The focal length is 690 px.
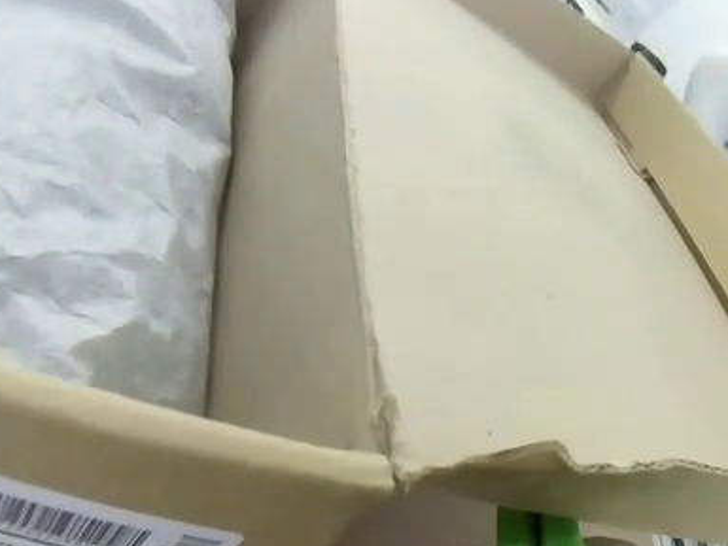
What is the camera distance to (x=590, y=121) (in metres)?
0.401

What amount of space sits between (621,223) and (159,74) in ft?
0.665

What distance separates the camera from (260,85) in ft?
0.932

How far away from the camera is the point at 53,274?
0.141 metres

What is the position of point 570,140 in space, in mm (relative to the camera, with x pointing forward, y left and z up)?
(336, -104, 69)

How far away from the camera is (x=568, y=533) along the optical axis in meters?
0.116

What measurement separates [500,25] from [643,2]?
272.2 cm

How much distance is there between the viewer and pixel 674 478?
0.366ft

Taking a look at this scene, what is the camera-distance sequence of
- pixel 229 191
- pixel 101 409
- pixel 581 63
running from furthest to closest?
pixel 581 63 > pixel 229 191 > pixel 101 409

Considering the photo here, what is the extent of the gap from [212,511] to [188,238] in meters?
0.106

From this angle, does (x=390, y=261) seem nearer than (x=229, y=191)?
Yes

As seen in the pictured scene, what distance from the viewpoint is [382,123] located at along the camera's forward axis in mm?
213

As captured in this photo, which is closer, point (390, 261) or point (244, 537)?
point (244, 537)

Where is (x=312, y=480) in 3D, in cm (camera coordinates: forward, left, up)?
(10.0, 0.8, -3.1)

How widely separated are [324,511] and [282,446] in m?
0.017

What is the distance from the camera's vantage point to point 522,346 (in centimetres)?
17.1

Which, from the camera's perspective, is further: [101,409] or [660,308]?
[660,308]

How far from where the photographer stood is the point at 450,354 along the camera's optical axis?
150 mm

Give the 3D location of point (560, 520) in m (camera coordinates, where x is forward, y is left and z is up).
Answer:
(0.120, -0.037, -0.047)

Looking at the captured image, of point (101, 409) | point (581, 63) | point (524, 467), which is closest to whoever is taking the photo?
point (101, 409)

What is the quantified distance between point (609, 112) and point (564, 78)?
1.53 inches

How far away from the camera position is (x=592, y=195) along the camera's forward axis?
296 mm

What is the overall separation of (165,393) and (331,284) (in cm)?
5.1
